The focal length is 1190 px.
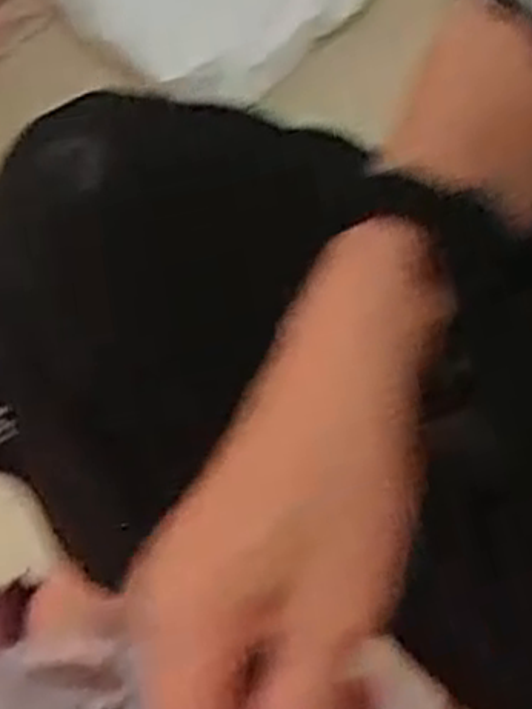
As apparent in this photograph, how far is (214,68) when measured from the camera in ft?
3.835

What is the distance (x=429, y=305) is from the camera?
1.134 ft

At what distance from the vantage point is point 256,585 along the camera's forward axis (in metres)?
0.320

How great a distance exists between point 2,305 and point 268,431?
286 mm

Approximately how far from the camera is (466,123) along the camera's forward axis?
39.0 centimetres

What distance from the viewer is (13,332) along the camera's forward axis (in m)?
0.595

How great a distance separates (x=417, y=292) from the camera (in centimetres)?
34.2

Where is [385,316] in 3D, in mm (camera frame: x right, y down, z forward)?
(33, -11, 334)

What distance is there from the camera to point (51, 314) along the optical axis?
586 mm

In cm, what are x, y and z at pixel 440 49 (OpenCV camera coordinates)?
(5.6, -9.8, 37.8)

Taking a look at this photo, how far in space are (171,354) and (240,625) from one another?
0.317m

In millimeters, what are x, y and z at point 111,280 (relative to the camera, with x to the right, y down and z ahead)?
(-74, -36, 570)

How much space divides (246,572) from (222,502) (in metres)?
0.019

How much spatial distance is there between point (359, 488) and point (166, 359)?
1.013 feet

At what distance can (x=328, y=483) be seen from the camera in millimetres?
328

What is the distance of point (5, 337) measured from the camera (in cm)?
59.7
